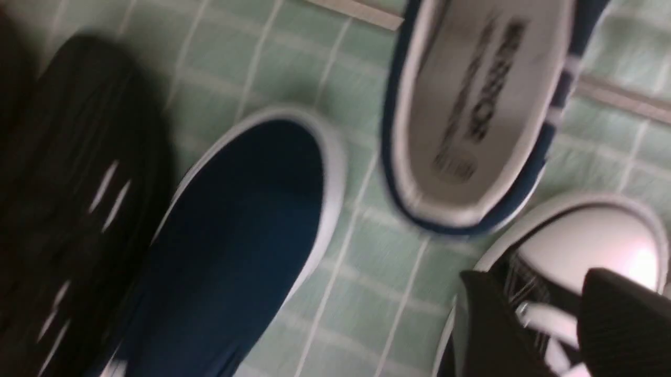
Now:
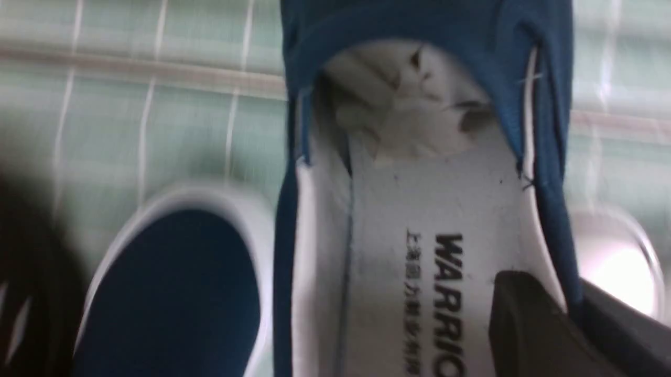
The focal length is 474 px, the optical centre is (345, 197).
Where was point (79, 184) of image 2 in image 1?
[194, 86]
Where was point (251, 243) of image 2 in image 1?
[331, 162]
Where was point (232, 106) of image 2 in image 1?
[337, 46]
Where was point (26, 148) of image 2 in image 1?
[158, 46]
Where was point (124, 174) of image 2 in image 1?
[233, 85]
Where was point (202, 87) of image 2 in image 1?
[316, 25]
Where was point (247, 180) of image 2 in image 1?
[331, 115]
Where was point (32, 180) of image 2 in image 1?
[157, 74]
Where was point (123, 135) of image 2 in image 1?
[240, 52]
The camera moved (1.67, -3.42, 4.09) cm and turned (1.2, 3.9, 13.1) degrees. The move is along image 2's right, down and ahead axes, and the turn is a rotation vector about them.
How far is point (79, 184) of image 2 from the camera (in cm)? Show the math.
In image 1: (194, 86)
Lens distortion: small
Corrected for the turn = (194, 86) rotated by (-1.2, -3.9, -13.1) degrees = (138, 135)
Disparity in x = 138 - 79 = 59 px
Pixels from centre = 138 - 345 = -207 px
Depth = (focal length * move right - pixels from centre * move ahead) / disparity = (474 * 1.67 - (-207) * 4.09) / 59 = (791.58 - (-846.63)) / 59 = 1638.21 / 59 = 27.8 cm
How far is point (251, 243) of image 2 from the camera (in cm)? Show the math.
In image 1: (331, 162)
Lens distortion: small
Corrected for the turn = (331, 162) rotated by (-1.2, -3.9, -13.1) degrees = (292, 180)
Disparity in y = 180 - 243 = -63 px
Pixels from centre = 180 - 197 = -17 px
Depth = (focal length * move down - pixels from centre * move ahead) / disparity = (474 * (-3.42) - (-17) * 4.09) / (-63) = (-1621.08 - (-69.53)) / (-63) = -1551.55 / (-63) = 24.6 cm
